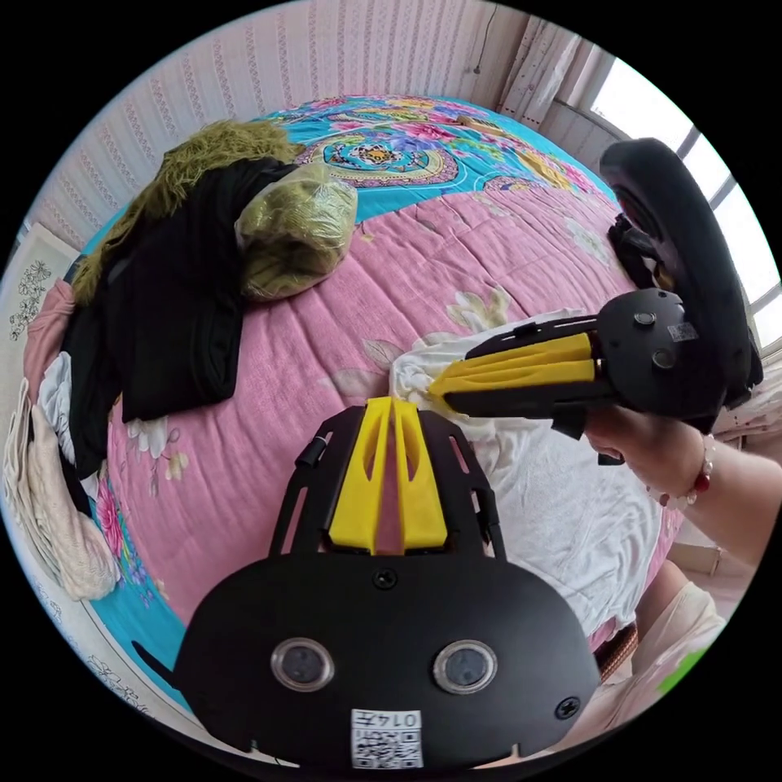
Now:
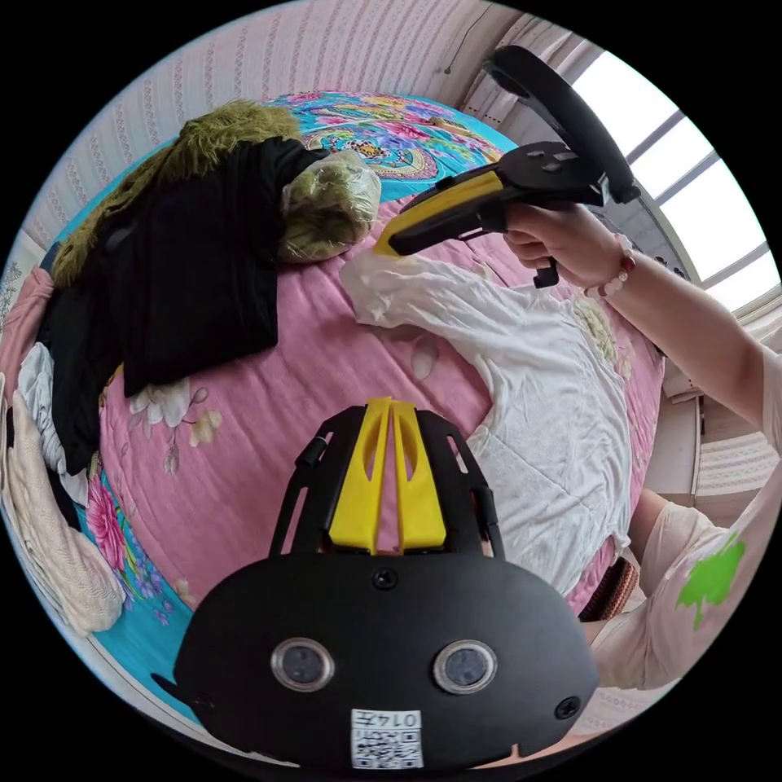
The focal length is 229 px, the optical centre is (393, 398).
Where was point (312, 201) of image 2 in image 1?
[264, 232]
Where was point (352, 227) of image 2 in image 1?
[316, 256]
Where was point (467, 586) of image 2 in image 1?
on the gripper
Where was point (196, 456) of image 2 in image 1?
[170, 488]
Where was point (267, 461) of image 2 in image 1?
[219, 509]
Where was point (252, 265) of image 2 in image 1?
[211, 311]
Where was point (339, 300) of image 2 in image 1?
[301, 345]
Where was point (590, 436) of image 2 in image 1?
[613, 512]
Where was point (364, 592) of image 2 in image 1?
on the gripper
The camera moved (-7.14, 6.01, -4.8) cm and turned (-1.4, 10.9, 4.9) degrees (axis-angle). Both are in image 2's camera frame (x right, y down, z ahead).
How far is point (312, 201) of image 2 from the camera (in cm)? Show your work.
Same point in image 1: (264, 232)
Lens distortion: too large to triangulate
Depth by eye ≈ 17.0 cm
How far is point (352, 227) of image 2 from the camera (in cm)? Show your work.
Same point in image 1: (316, 256)
Lens distortion: too large to triangulate
Depth by eye ≈ 21.2 cm
